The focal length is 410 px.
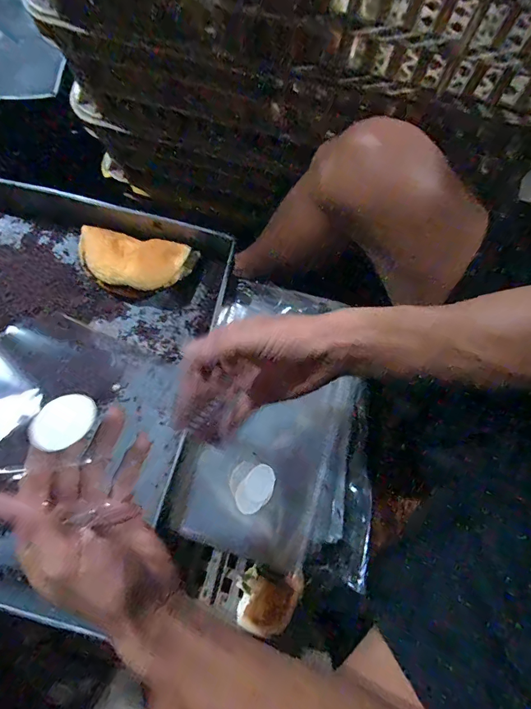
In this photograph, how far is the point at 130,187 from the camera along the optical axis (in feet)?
2.21

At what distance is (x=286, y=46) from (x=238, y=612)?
1.873ft

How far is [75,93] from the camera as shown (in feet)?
1.76

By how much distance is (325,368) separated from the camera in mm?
326

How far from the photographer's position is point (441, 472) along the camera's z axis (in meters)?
0.42

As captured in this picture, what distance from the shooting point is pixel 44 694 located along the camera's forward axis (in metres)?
0.51

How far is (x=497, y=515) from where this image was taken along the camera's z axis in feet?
1.22

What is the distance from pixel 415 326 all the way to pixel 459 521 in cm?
19.7

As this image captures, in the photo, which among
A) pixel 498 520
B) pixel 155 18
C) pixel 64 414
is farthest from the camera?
pixel 155 18

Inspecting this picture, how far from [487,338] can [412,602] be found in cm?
23.9

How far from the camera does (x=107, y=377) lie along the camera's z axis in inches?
20.09

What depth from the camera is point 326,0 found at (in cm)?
35.2

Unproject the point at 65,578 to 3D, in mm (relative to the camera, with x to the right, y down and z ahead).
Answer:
(-110, 122, 220)

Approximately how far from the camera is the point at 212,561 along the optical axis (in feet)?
1.52

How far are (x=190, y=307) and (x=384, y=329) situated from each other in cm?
28.7

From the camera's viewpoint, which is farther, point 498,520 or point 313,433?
point 313,433

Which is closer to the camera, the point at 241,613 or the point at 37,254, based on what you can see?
the point at 241,613

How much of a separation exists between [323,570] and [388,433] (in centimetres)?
16.0

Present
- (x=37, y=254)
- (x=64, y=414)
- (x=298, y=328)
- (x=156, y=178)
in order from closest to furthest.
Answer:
1. (x=64, y=414)
2. (x=298, y=328)
3. (x=37, y=254)
4. (x=156, y=178)

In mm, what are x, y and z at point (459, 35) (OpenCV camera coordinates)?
(159, -263, 348)

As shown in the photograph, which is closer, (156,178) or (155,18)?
(155,18)

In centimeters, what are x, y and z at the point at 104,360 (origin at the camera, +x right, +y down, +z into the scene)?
(-20.7, 0.8, 51.7)

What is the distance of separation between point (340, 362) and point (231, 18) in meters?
0.34
